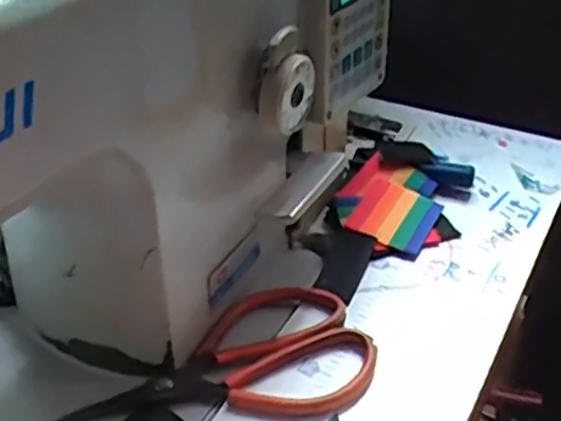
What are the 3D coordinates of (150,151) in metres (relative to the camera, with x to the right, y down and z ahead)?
(-0.056, -0.025, 0.329)

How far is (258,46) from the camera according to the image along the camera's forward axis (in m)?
0.383

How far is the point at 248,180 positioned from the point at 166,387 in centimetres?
12.0

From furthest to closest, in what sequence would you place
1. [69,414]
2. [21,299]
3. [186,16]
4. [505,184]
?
[505,184] → [21,299] → [69,414] → [186,16]

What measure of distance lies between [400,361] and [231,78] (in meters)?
0.189

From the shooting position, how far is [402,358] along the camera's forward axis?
0.438 m

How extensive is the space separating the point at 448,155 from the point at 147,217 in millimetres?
304

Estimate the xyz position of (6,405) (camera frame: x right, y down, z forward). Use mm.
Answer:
(-137, 98, 382)

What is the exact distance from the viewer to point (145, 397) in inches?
15.14

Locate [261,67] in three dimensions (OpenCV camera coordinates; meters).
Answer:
(-0.010, -0.071, 0.378)

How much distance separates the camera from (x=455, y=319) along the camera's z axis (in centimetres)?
44.2

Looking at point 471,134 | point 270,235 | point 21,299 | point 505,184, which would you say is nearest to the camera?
point 21,299

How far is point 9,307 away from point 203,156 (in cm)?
15.9

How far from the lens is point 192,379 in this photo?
1.304 ft

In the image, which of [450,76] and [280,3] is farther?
[450,76]

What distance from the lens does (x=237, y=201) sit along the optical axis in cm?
41.9

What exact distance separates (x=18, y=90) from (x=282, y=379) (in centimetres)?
21.1

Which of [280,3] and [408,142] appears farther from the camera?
[408,142]

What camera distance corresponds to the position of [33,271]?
15.83 inches

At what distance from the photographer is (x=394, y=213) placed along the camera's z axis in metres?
0.502

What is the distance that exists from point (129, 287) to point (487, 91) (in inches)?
14.11

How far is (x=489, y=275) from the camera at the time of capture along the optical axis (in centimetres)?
46.2
